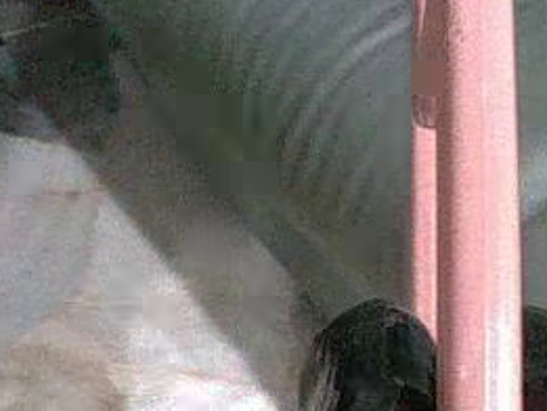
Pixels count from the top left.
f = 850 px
### Which would the camera see as farther away: point (9, 80) or point (325, 133)?
Looking at point (9, 80) and point (325, 133), the one further back is point (9, 80).

### Which would the camera see as farther away: point (216, 407) or point (40, 128)?
Looking at point (216, 407) and point (40, 128), the one further back is point (40, 128).

### Depth of point (233, 294) from the viewer? Answer in millimetres. A rough figure will do.
The photo places point (233, 294) at a depth of 907 millimetres.

